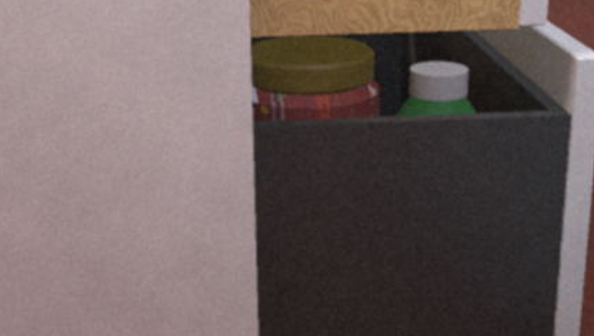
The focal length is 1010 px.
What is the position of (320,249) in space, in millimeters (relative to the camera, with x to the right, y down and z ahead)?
(11, 39, 490)

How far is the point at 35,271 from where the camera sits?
0.460 meters

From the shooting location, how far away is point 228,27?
0.428 m

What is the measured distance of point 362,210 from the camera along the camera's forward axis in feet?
1.591

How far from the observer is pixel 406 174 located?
0.480 meters

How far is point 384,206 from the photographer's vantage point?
1.591 feet

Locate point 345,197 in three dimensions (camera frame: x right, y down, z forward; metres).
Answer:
(0.023, 0.014, 0.482)

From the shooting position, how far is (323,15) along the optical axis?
0.450 meters

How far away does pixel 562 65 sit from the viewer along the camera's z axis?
0.486 metres

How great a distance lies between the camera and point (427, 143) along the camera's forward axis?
476 millimetres

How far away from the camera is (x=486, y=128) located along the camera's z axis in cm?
47.5
